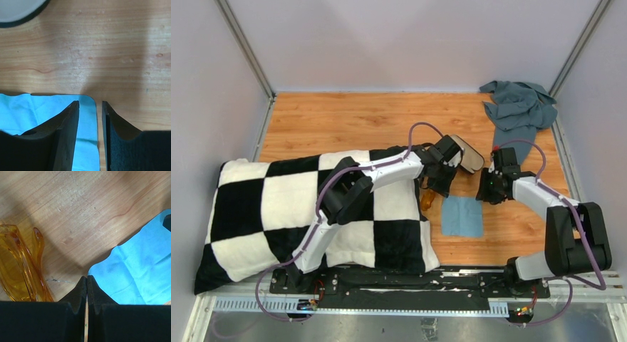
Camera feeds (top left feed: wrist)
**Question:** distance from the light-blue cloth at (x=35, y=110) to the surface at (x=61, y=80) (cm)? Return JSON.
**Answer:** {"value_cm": 5}

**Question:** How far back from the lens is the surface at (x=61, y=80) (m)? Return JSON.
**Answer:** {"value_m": 0.15}

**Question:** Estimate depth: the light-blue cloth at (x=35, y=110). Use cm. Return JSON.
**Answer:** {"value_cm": 18}

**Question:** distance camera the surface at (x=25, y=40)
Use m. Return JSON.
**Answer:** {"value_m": 0.14}

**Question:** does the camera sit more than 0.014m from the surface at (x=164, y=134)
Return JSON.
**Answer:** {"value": true}

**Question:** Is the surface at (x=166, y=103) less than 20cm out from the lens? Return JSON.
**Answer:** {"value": true}

